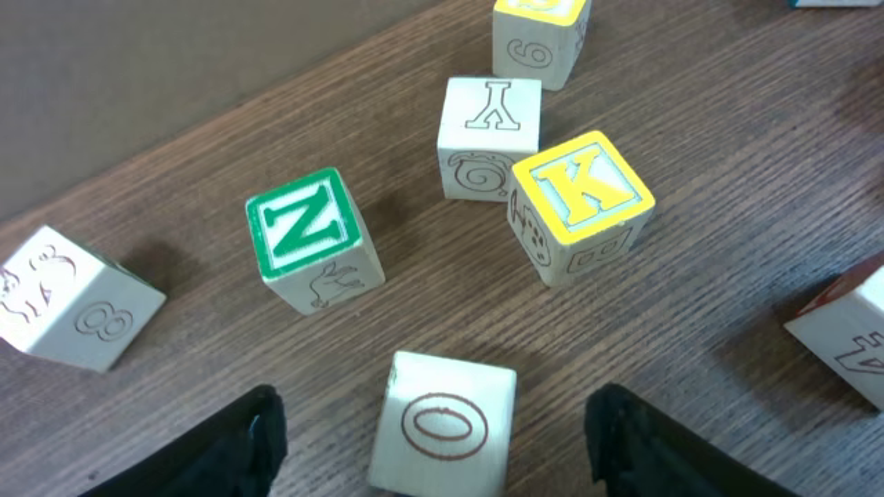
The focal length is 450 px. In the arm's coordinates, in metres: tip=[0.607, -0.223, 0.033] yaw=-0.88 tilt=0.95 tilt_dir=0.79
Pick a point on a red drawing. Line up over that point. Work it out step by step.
Red drawing: pixel (444, 446)
Where the gripper would land: (443, 413)
Offset right in the image ≈ 0.000 m
Offset up in the image ≈ -0.006 m
Image right, in the arm's axes = (cos(yaw), sin(yaw)) = (cos(-0.88), sin(-0.88)) = (0.637, -0.771)
Image up, in the arm's axes = (-sin(yaw), cos(yaw)) = (0.771, 0.637)
Move = offset right × image right + offset up × image up = 0.000 × (0.637, -0.771) + (-0.006) × (0.771, 0.637) = (-0.005, -0.004) m
Goal = tip + move = (0.607, -0.223) + (-0.005, -0.004) = (0.602, -0.227) m
Length of the move = √((-0.005)² + (-0.004)²) = 0.006 m
Lined up to begin with (within 0.02 m)? 0.006 < 0.02, so yes
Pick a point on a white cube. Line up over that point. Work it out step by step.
White cube: pixel (78, 305)
Where the gripper would land: (443, 413)
Offset right in the image ≈ -0.107 m
Offset up in the image ≈ 0.030 m
Image right, in the arm's axes = (cos(yaw), sin(yaw)) = (cos(-0.88), sin(-0.88)) = (0.637, -0.771)
Image up, in the arm's axes = (-sin(yaw), cos(yaw)) = (0.771, 0.637)
Move = offset right × image right + offset up × image up = -0.107 × (0.637, -0.771) + 0.030 × (0.771, 0.637) = (-0.045, 0.102) m
Goal = tip + move = (0.607, -0.223) + (-0.045, 0.102) = (0.562, -0.121) m
Length of the move = √((-0.045)² + 0.102²) = 0.111 m
Lined up to begin with (within 0.02 m)? 0.111 ≥ 0.02, so no
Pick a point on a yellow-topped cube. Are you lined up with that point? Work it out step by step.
Yellow-topped cube: pixel (582, 199)
Where the gripper would land: (443, 413)
Offset right in the image ≈ 0.038 m
Offset up in the image ≈ 0.055 m
Image right, in the arm's axes = (cos(yaw), sin(yaw)) = (cos(-0.88), sin(-0.88)) = (0.637, -0.771)
Image up, in the arm's axes = (-sin(yaw), cos(yaw)) = (0.771, 0.637)
Move = offset right × image right + offset up × image up = 0.038 × (0.637, -0.771) + 0.055 × (0.771, 0.637) = (0.067, 0.006) m
Goal = tip + move = (0.607, -0.223) + (0.067, 0.006) = (0.674, -0.217) m
Length of the move = √(0.067² + 0.006²) = 0.067 m
Lined up (within 0.02 m)? 0.067 ≥ 0.02, so no
